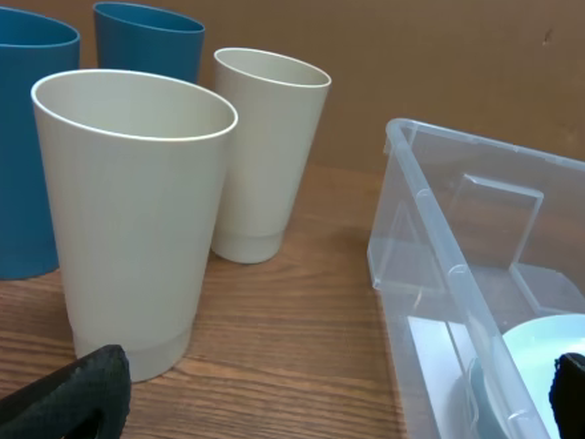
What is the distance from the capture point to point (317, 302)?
366mm

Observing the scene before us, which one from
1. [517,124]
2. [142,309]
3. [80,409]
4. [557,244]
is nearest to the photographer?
[80,409]

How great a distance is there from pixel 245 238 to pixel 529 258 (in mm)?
319

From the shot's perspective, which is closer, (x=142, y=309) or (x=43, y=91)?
(x=43, y=91)

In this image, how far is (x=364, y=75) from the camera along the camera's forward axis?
21.88 inches

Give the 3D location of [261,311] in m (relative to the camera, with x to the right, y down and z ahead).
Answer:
(-0.023, 0.073, 0.346)

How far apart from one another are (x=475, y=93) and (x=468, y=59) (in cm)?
4.7

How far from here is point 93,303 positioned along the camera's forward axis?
242mm

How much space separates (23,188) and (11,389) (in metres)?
0.120

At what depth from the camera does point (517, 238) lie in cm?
44.0

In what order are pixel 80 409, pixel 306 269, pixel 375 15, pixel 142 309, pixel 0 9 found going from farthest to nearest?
pixel 375 15 → pixel 306 269 → pixel 0 9 → pixel 142 309 → pixel 80 409

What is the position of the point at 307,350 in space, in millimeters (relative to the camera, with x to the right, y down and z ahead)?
(12, 97, 320)

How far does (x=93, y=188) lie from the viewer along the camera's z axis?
200 mm

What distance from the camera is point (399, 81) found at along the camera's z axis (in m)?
0.557

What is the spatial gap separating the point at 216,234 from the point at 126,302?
0.501 ft

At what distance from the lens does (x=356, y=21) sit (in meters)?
0.524

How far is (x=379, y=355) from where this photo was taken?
12.90 inches

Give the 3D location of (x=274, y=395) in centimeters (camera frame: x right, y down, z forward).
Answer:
(-1.1, 11.4, 28.3)

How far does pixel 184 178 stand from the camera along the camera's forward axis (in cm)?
20.5

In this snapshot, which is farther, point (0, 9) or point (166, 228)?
point (0, 9)

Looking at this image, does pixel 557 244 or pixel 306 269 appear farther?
pixel 557 244

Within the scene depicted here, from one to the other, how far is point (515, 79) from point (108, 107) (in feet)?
1.666

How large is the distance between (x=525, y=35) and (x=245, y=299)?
1.560 ft
